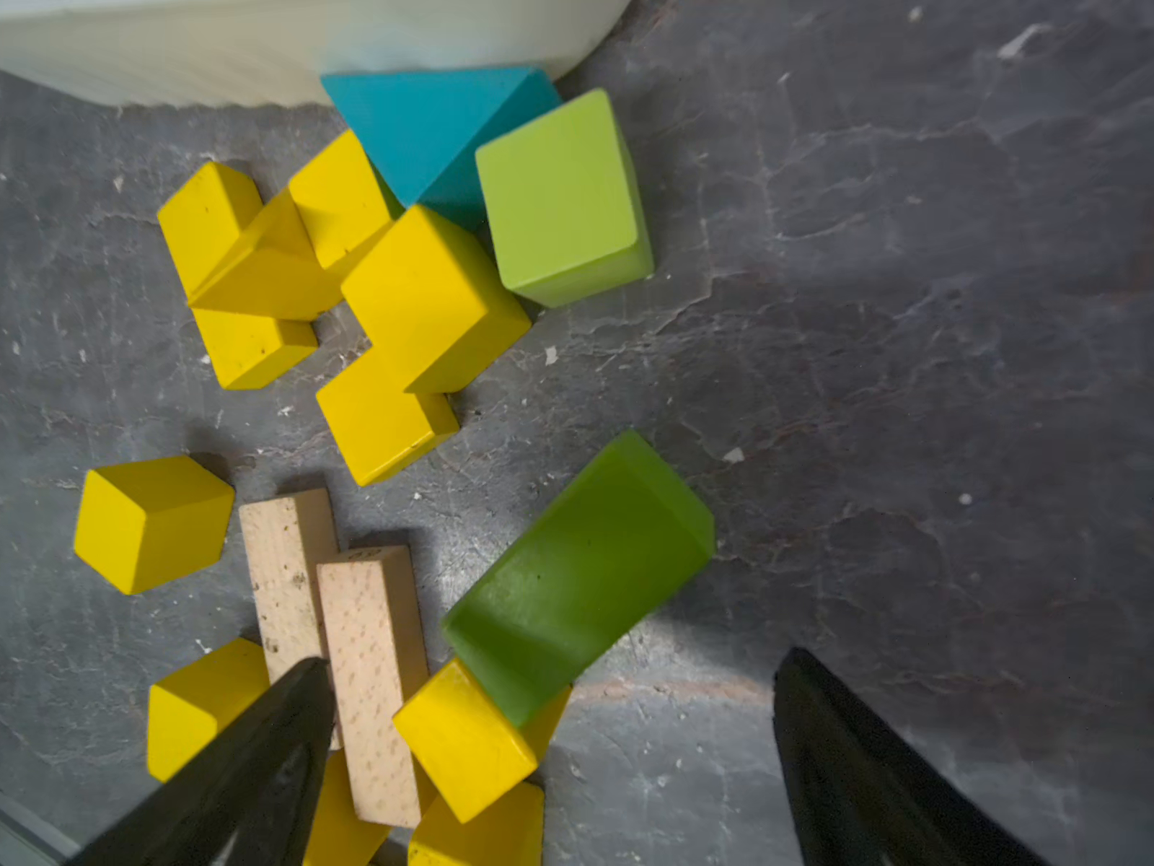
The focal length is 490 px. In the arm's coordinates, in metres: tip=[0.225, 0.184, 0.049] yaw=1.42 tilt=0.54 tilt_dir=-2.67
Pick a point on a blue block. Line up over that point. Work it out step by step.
Blue block: pixel (420, 118)
Spot straight below the gripper: (567, 664)
Gap right in the picture ≈ -0.033 m
Gap up in the picture ≈ 0.112 m
Picture right, in the arm's axes = (cos(yaw), sin(yaw)) = (cos(1.42), sin(1.42)) = (0.150, 0.989)
Picture up, in the arm's axes = (-sin(yaw), cos(yaw)) = (-0.989, 0.150)
Move = gap right × picture right + gap up × picture up = -0.033 × (0.150, 0.989) + 0.112 × (-0.989, 0.150) = (-0.116, -0.016) m
New position = tip + move = (0.225, 0.184) + (-0.116, -0.016) = (0.109, 0.168) m
Length of the move = √((-0.116)² + (-0.016)²) = 0.117 m
Lined up to begin with (within 0.02 m)? 0.117 ≥ 0.02, so no
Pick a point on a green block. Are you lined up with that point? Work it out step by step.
Green block: pixel (622, 539)
Spot straight below the gripper: (567, 664)
Gap right in the picture ≈ 0.012 m
Gap up in the picture ≈ 0.027 m
Picture right, in the arm's axes = (cos(yaw), sin(yaw)) = (cos(1.42), sin(1.42)) = (0.150, 0.989)
Picture up, in the arm's axes = (-sin(yaw), cos(yaw)) = (-0.989, 0.150)
Move = gap right × picture right + gap up × picture up = 0.012 × (0.150, 0.989) + 0.027 × (-0.989, 0.150) = (-0.025, 0.016) m
New position = tip + move = (0.225, 0.184) + (-0.025, 0.016) = (0.200, 0.200) m
Length of the move = √((-0.025)² + 0.016²) = 0.030 m
Lined up (within 0.02 m)? 0.030 ≥ 0.02, so no
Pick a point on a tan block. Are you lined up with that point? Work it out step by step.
Tan block: pixel (367, 587)
Spot straight below the gripper: (567, 664)
Gap right in the picture ≈ -0.065 m
Gap up in the picture ≈ 0.003 m
Picture right, in the arm's axes = (cos(yaw), sin(yaw)) = (cos(1.42), sin(1.42)) = (0.150, 0.989)
Picture up, in the arm's axes = (-sin(yaw), cos(yaw)) = (-0.989, 0.150)
Move = gap right × picture right + gap up × picture up = -0.065 × (0.150, 0.989) + 0.003 × (-0.989, 0.150) = (-0.013, -0.064) m
New position = tip + move = (0.225, 0.184) + (-0.013, -0.064) = (0.212, 0.120) m
Length of the move = √((-0.013)² + (-0.064)²) = 0.065 m
Lined up (within 0.02 m)? 0.065 ≥ 0.02, so no
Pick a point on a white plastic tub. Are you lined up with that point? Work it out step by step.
White plastic tub: pixel (117, 52)
Spot straight below the gripper: (567, 664)
Gap right in the picture ≈ -0.106 m
Gap up in the picture ≈ 0.131 m
Picture right, in the arm's axes = (cos(yaw), sin(yaw)) = (cos(1.42), sin(1.42)) = (0.150, 0.989)
Picture up, in the arm's axes = (-sin(yaw), cos(yaw)) = (-0.989, 0.150)
Move = gap right × picture right + gap up × picture up = -0.106 × (0.150, 0.989) + 0.131 × (-0.989, 0.150) = (-0.145, -0.085) m
New position = tip + move = (0.225, 0.184) + (-0.145, -0.085) = (0.080, 0.099) m
Length of the move = √((-0.145)² + (-0.085)²) = 0.168 m
Lined up (within 0.02 m)? 0.168 ≥ 0.02, so no
